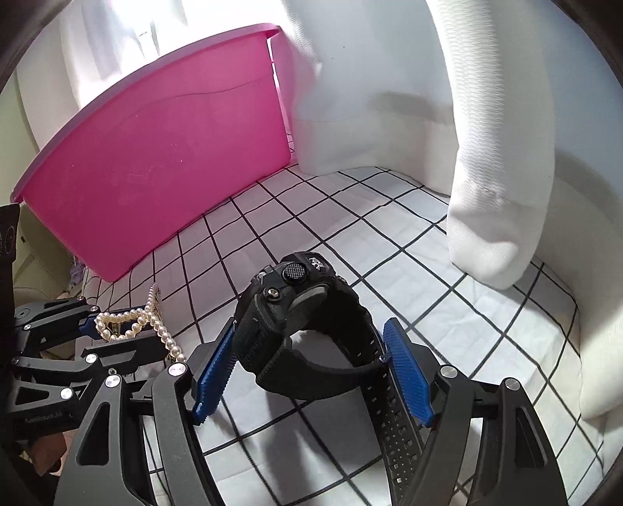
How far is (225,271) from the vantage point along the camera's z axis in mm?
196

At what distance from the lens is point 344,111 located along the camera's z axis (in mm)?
199

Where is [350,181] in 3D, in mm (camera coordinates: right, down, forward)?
(41, -90, 241)

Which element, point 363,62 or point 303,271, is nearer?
point 303,271

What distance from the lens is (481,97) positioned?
66 millimetres

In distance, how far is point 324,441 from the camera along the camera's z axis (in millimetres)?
99

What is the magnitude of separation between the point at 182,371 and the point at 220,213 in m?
0.223

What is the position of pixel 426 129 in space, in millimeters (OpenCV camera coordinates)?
(105, -124, 174)

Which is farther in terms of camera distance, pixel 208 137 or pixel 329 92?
pixel 208 137

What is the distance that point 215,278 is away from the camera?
19.3 cm

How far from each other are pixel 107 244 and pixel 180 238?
0.095 meters

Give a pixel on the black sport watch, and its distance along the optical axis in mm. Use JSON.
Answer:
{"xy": [295, 307], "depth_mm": 95}

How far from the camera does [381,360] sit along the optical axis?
0.097 meters

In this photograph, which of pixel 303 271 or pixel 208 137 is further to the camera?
pixel 208 137

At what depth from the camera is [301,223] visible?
0.699ft

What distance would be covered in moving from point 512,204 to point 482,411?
92 millimetres

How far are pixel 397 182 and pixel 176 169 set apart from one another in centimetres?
23.1

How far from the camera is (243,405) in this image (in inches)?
4.74
